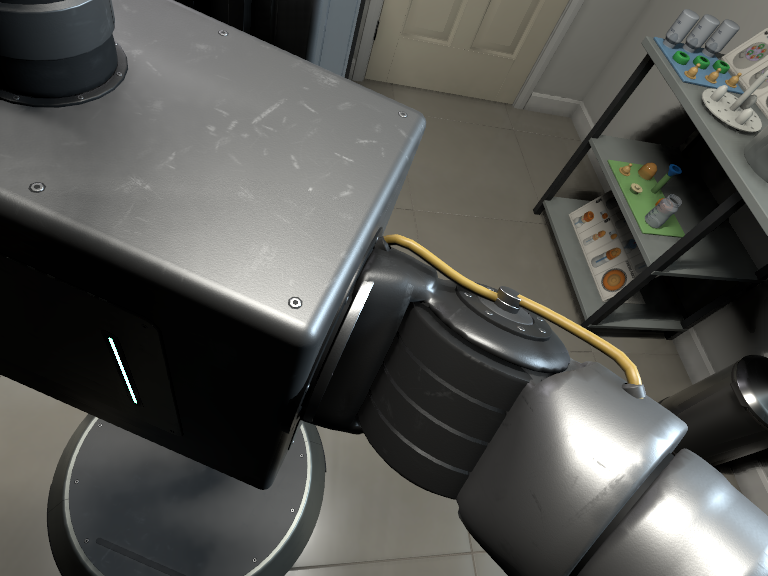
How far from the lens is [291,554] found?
102.6 centimetres

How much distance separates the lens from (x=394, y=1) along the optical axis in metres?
2.075

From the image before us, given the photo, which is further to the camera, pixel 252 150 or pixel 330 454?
pixel 330 454

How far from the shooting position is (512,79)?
2.444 m

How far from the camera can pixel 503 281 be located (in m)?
1.889

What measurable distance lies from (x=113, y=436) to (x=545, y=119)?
239.8cm

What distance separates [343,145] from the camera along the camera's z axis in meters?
0.262

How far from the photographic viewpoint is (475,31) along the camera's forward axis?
222.0 cm

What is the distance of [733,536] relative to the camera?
0.193 meters

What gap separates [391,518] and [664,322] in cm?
125.1

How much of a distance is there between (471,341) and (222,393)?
5.25 inches

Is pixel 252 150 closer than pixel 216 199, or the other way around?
pixel 216 199

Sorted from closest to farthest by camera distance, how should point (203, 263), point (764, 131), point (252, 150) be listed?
1. point (203, 263)
2. point (252, 150)
3. point (764, 131)

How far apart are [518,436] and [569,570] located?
0.056m

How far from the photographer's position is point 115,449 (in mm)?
1014

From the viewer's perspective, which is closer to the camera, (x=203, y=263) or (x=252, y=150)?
(x=203, y=263)

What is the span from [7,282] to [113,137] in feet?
0.300

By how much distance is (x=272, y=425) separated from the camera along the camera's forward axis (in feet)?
0.909

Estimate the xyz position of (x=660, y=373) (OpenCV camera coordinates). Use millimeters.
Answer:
(1015, 314, 1836)

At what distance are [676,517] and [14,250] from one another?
0.297 m

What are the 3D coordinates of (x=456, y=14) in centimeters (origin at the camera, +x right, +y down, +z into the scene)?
(31.3, -118.1, 215.9)

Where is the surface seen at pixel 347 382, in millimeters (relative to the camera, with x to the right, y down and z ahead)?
(-20, 52, 278)

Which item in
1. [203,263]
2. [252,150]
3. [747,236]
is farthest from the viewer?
[747,236]
